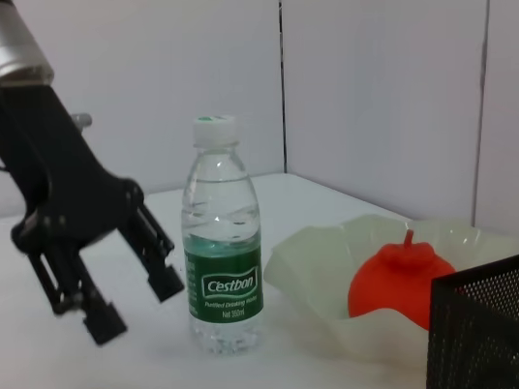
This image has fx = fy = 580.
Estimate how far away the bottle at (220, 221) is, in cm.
43.8
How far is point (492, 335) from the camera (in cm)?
27.2
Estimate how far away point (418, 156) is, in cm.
73.1
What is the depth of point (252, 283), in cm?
43.9
